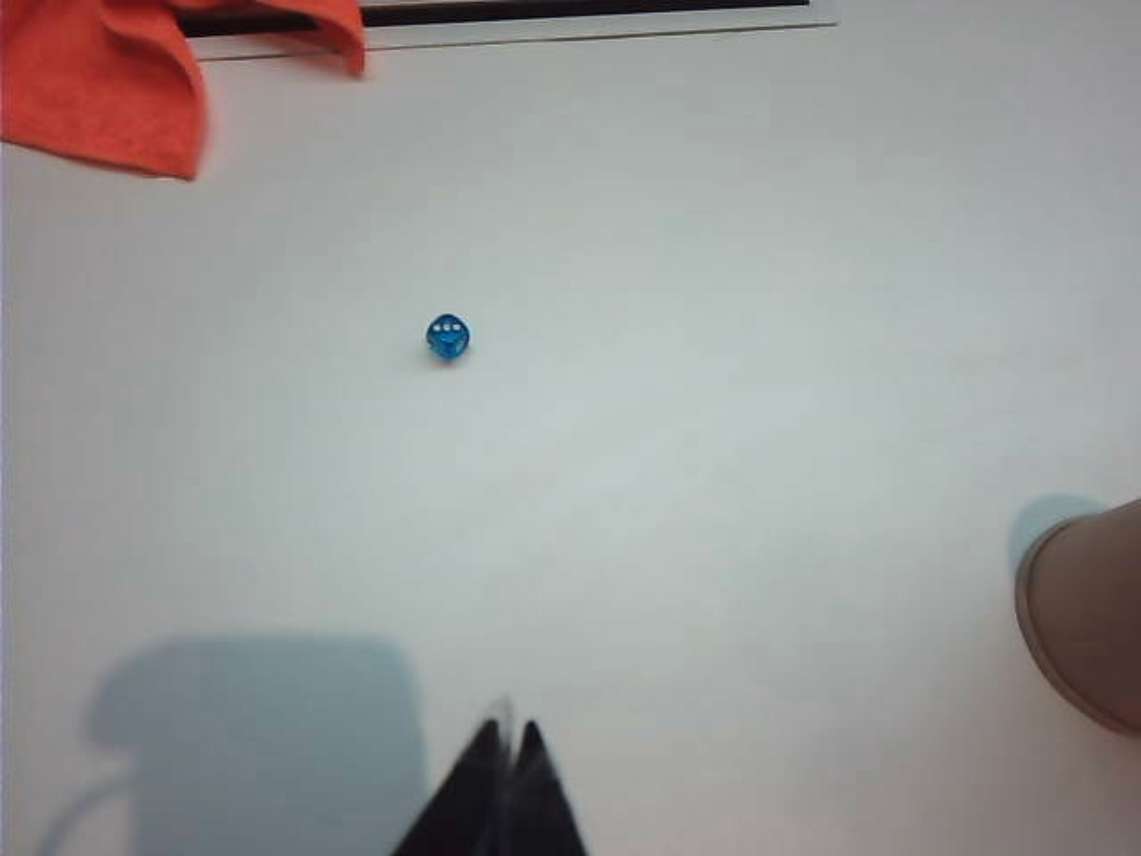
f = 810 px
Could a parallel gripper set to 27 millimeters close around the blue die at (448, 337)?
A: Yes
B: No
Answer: A
